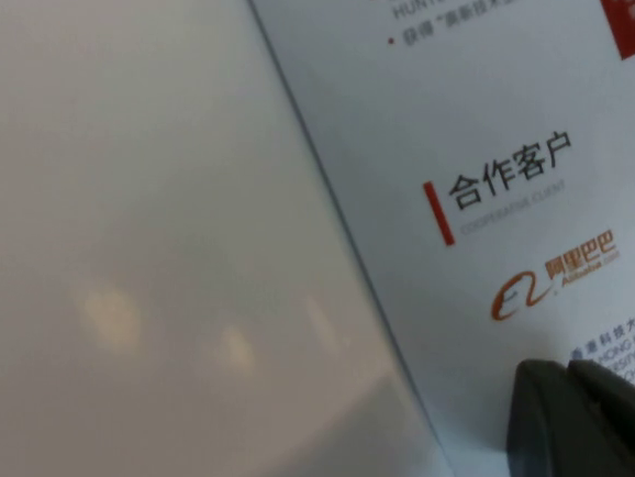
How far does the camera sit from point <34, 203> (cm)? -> 9
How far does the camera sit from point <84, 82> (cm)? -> 10
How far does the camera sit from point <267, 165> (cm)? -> 11
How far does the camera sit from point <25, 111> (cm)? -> 9
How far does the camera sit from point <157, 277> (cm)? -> 10
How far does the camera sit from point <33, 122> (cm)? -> 10
